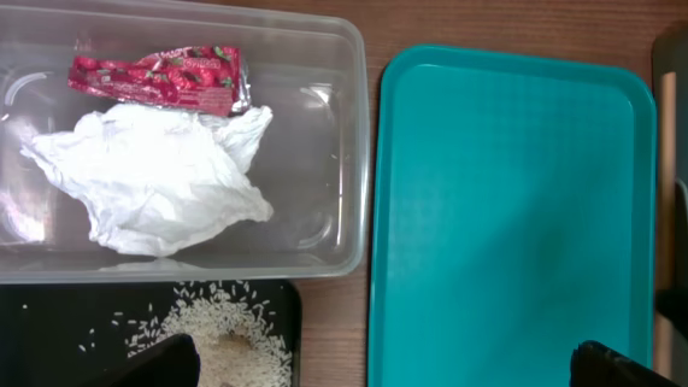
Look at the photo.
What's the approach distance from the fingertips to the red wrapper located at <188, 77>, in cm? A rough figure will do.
27 cm.

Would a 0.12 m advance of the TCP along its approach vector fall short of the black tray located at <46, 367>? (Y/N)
Y.

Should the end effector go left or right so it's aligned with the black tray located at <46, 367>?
Left.

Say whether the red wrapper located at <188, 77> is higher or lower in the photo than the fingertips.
Higher.

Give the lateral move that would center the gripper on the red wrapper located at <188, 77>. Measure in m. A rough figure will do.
Left: 0.16 m.

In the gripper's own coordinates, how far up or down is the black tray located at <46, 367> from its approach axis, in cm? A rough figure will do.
Down: 19 cm.

